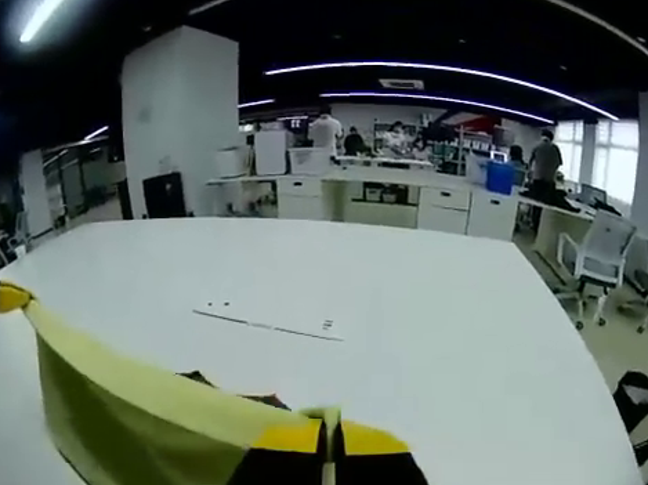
Input: Compare the depth of the white table at column 446, row 347 and pixel column 217, row 144. Which is farther?
Output: pixel column 217, row 144
Input: Compare the depth of pixel column 475, row 336 and pixel column 322, row 207. Which is farther?
Output: pixel column 322, row 207
Input: Compare the depth of pixel column 123, row 177 and pixel column 181, row 324. Which is farther?
Output: pixel column 123, row 177
Input: Compare the depth of pixel column 241, row 223 and pixel column 245, row 376. Which is farther?
Output: pixel column 241, row 223
Input: If you stretched a string from pixel column 322, row 207 straight to the white table at column 446, row 347, how long would it be?
Output: approx. 81.0 inches
Input: Judging from the image, how far is pixel column 241, row 223 from pixel column 181, row 324?
Output: approx. 25.6 inches
